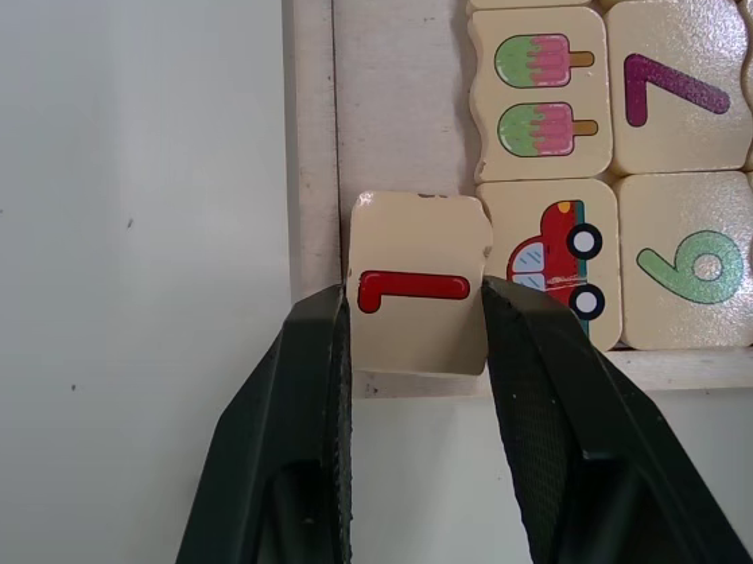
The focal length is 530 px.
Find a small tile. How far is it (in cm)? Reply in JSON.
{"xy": [686, 224], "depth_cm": 11.0}
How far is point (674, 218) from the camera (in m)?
0.110
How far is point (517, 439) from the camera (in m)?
0.081
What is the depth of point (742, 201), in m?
0.110
